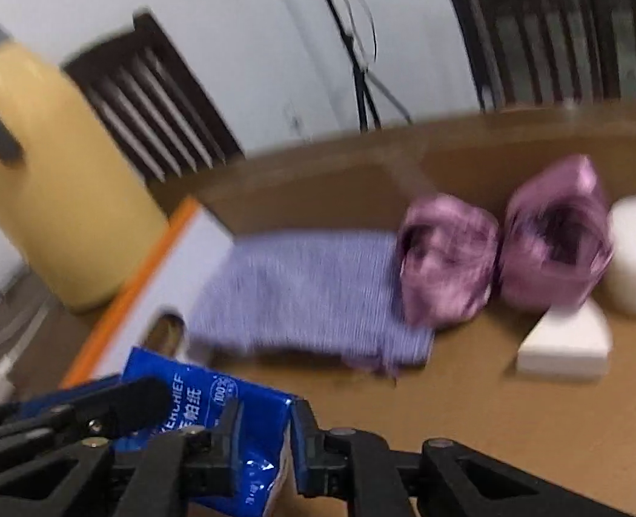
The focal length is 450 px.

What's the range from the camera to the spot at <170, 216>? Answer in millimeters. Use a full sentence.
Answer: The spot at <170, 216> appears at a camera distance of 472 mm.
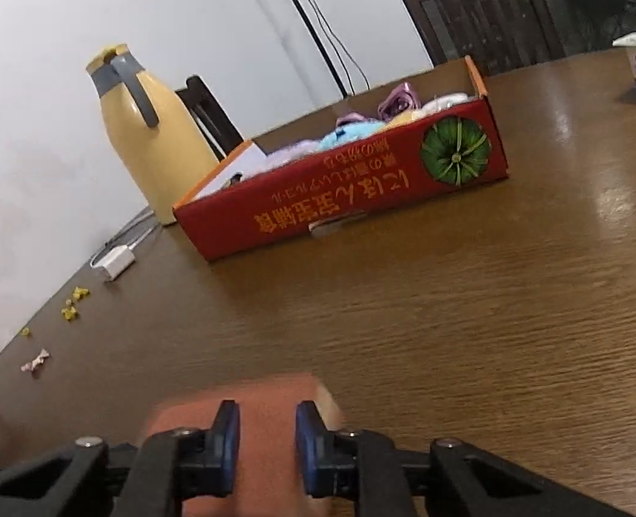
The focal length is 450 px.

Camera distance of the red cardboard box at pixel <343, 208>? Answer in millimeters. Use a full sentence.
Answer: From where the picture was taken, the red cardboard box at pixel <343, 208> is about 408 mm away.
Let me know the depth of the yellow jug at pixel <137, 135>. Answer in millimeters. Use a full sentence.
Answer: The distance from the camera to the yellow jug at pixel <137, 135> is 652 mm.
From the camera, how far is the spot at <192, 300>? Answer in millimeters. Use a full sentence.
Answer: The spot at <192, 300> sits 421 mm from the camera.
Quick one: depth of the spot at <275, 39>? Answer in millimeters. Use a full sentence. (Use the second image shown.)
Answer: The depth at the spot at <275, 39> is 1963 mm.
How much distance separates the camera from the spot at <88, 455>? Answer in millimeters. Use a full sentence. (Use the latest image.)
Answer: The camera sees the spot at <88, 455> at a depth of 76 mm.
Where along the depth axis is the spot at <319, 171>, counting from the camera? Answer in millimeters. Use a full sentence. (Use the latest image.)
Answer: Looking through the camera, the spot at <319, 171> is about 391 mm away.
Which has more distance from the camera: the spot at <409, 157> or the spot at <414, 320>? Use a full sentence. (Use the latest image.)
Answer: Between the spot at <409, 157> and the spot at <414, 320>, the one that lies farther from the camera is the spot at <409, 157>.
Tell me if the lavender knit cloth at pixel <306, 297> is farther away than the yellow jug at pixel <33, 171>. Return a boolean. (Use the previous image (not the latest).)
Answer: false
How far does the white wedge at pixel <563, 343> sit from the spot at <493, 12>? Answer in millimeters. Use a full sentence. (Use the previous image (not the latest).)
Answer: Between the spot at <493, 12> and the white wedge at pixel <563, 343>, the distance is 1013 mm.
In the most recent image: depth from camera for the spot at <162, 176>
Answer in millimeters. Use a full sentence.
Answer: Measured from the camera, the spot at <162, 176> is 684 mm away.
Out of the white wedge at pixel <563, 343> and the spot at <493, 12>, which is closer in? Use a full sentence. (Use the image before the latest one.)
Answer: Between the white wedge at pixel <563, 343> and the spot at <493, 12>, the lens is nearest to the white wedge at pixel <563, 343>.
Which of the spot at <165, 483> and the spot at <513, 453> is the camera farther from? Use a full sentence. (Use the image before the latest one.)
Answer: When the spot at <165, 483> and the spot at <513, 453> are compared by camera distance, the farther is the spot at <513, 453>.
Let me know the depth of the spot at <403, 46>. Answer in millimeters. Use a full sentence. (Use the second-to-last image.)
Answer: The depth of the spot at <403, 46> is 1584 mm.
